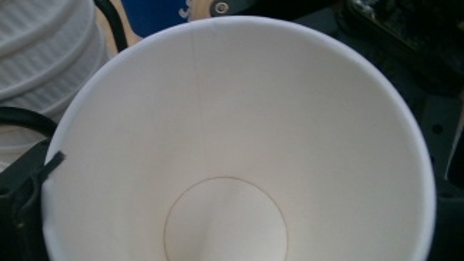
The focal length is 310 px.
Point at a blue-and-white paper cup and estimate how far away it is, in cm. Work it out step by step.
Location: (156, 2)
Endpoints: (126, 10), (190, 10)
Apparent span = 190 - 126 = 64 px
Real span: about 5.7 cm
Distance = focal length * real span / apparent span = 310 * 5.7 / 64 = 27.6 cm
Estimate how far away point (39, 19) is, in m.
0.097
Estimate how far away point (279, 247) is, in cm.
11.0
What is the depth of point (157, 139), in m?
0.096
